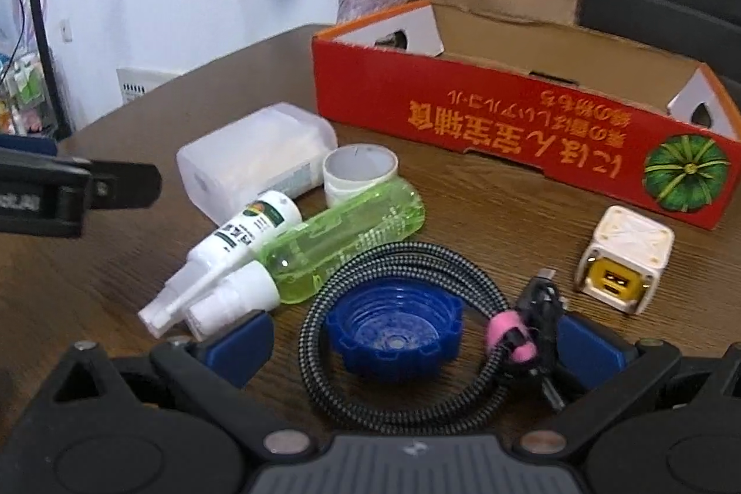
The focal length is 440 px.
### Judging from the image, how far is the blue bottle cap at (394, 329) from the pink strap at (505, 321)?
0.042 m.

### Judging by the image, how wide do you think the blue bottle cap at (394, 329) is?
0.051 m.

